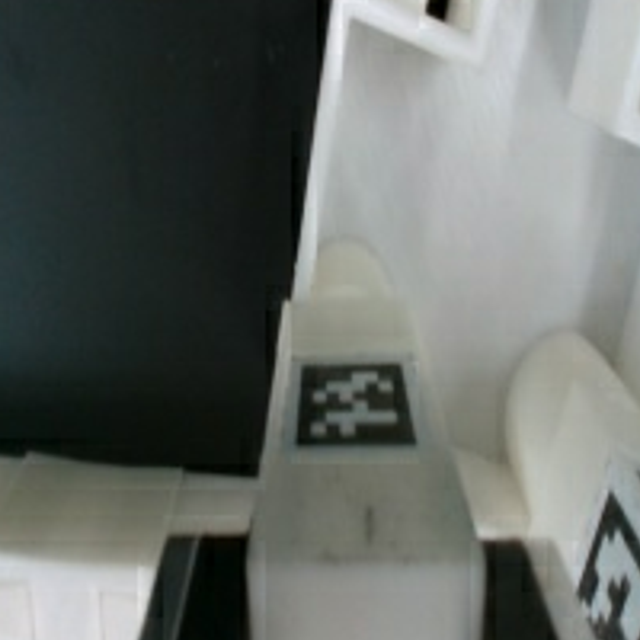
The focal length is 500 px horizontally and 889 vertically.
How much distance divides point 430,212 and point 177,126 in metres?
0.077

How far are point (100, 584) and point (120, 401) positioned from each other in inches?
1.38

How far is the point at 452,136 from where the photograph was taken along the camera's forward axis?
147mm

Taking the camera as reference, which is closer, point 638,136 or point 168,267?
point 638,136

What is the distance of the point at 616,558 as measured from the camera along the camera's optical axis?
109 mm

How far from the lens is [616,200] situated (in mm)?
150

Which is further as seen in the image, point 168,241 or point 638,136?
point 168,241

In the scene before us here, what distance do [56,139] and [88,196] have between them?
0.50 inches

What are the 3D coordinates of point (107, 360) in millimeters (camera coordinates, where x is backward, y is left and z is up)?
(-163, 68, -7)

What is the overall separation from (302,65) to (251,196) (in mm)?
27

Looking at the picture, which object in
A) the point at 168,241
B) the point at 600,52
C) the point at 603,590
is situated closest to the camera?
the point at 603,590

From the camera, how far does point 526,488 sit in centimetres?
15.0

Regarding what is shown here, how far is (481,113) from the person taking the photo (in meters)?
0.146

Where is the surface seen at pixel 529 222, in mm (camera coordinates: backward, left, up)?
(-152, -63, 17)

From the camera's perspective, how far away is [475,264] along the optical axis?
155 mm

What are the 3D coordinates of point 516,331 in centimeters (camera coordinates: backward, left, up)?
(-15.9, -6.2, -0.2)

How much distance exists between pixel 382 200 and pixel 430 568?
9.4 cm

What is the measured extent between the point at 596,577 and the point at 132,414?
0.135 meters

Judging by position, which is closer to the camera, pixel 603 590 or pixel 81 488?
pixel 603 590

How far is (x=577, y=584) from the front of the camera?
0.119m

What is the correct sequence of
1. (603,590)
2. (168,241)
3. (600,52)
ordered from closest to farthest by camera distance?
(603,590) < (600,52) < (168,241)

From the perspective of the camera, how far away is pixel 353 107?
146 millimetres

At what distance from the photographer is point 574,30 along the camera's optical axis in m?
0.142
